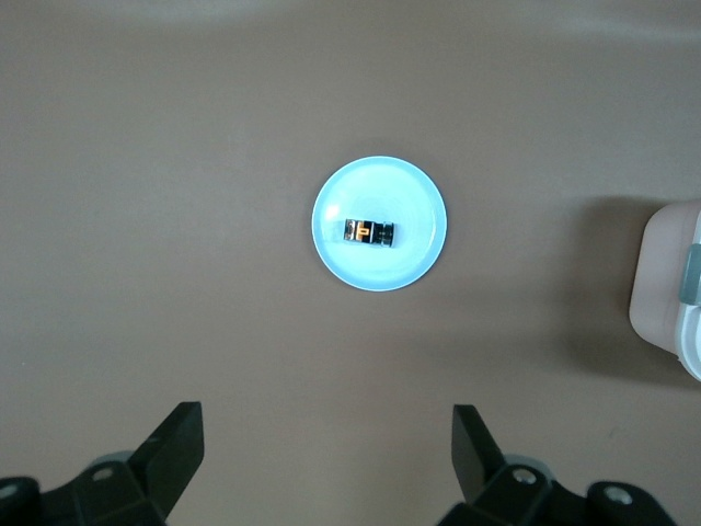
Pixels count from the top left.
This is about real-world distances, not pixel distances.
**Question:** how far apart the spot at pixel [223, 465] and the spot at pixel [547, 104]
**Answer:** My estimate is 70.4 centimetres.

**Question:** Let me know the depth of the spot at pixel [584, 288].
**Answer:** About 60.2 centimetres.

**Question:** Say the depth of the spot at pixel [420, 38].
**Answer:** Estimated at 58.6 centimetres.

